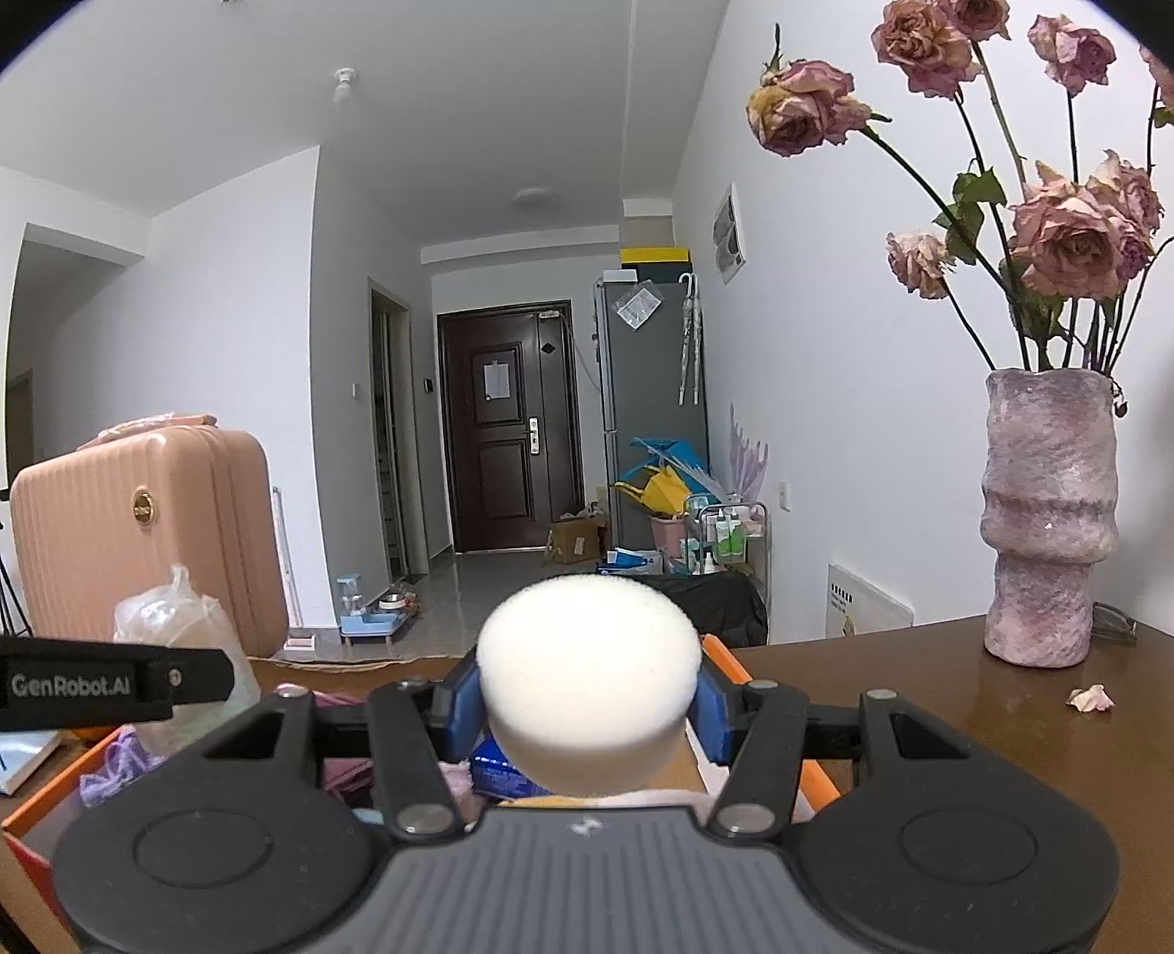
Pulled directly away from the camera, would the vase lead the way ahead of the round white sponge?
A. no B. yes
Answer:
B. yes
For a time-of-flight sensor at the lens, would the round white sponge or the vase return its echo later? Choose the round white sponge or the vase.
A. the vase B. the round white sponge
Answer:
A. the vase
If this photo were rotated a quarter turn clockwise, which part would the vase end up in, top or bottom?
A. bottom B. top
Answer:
A. bottom
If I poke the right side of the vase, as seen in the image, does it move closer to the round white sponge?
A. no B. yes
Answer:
B. yes
